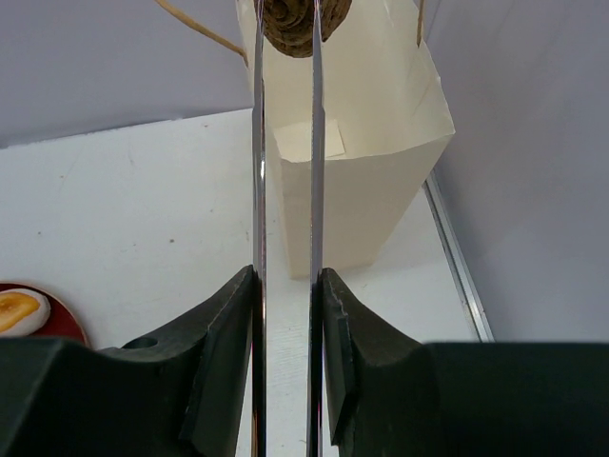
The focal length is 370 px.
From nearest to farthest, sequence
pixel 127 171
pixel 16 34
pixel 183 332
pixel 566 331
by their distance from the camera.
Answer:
pixel 183 332, pixel 566 331, pixel 16 34, pixel 127 171

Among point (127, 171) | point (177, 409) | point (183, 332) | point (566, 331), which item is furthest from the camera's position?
point (127, 171)

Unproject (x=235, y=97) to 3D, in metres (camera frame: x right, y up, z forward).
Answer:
(-0.116, 0.228, 0.621)

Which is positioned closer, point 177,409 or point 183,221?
point 177,409

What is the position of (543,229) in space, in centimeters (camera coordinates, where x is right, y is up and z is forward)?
(25.8, 0.4, 39.9)

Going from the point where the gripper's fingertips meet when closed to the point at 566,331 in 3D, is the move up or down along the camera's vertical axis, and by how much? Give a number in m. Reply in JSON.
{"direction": "down", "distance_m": 0.088}

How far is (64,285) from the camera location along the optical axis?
1.756 ft

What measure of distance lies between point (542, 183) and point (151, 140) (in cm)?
56.6

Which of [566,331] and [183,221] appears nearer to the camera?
[566,331]

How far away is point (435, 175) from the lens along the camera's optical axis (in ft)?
2.002

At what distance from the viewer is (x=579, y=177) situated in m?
0.342

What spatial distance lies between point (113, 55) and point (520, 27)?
504mm

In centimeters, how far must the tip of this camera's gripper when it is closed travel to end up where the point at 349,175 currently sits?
13.1

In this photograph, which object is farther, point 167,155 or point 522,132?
point 167,155

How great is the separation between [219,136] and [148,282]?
0.260 m

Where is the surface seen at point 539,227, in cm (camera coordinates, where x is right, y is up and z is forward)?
(25.8, 0.8, 40.6)

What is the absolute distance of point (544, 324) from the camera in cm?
42.6

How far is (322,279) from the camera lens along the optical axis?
129 millimetres

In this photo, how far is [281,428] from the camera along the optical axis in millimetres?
462

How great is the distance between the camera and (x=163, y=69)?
54.3cm

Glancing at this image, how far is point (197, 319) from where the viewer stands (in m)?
0.091

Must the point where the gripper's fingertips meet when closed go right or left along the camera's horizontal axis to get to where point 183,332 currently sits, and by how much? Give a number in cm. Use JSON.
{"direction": "left", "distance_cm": 2.1}

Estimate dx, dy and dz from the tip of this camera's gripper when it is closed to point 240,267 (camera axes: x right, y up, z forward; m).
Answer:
(-0.087, -0.031, 0.390)

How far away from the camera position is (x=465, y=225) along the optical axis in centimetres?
55.5

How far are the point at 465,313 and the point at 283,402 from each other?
27.6 cm

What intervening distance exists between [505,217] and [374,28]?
273 mm

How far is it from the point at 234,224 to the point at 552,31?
17.20 inches
